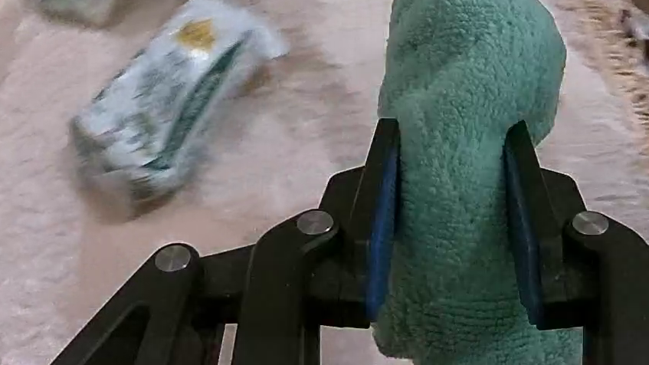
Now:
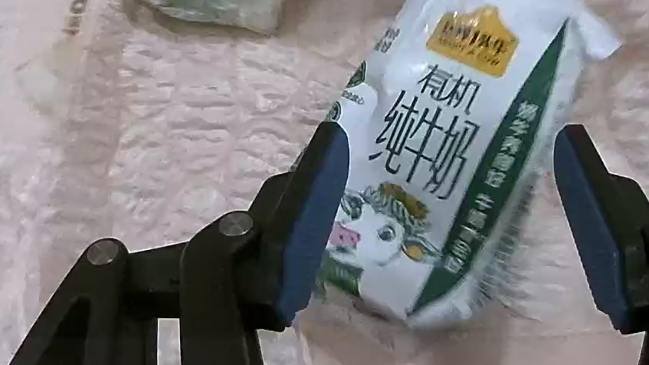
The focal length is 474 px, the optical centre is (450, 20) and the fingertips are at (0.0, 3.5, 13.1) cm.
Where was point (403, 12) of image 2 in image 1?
[170, 19]
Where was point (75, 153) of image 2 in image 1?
out of view
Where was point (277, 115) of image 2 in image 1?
[96, 75]
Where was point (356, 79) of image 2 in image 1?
[138, 55]
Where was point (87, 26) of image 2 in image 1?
out of view
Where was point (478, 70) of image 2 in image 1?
[194, 52]
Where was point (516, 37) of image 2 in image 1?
[220, 37]
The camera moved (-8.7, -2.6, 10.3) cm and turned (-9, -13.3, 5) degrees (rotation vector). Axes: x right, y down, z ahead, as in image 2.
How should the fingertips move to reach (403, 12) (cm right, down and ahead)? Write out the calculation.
Match in image 1: (170, 19)
Lens distortion: too large to triangulate
Depth ≈ 16.3 cm
Right of the camera = (x − centre x) × depth / focal length = (403 − 450) × 16.3 / 474 = -1.6 cm
Down from the camera = (y − centre y) × depth / focal length = (12 − 20) × 16.3 / 474 = -0.3 cm
From the fingertips = (right, down, depth) − fingertips = (-1.6, -0.3, 16.3) − (0.0, 3.5, 13.1) = (-1.6, -3.8, 3.2) cm
Would closing now pinch that exact spot? no
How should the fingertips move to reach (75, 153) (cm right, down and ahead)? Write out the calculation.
Match in image 1: out of view, so can't triangulate
Depth ≈ 14.4 cm
Right of the camera ≈ -15.5 cm
Down from the camera ≈ 5.5 cm
From the fingertips = (right, down, depth) − fingertips = (-15.5, 5.5, 14.4) − (0.0, 3.5, 13.1) = (-15.5, 2.0, 1.3) cm
Would closing now pinch that exact spot? no
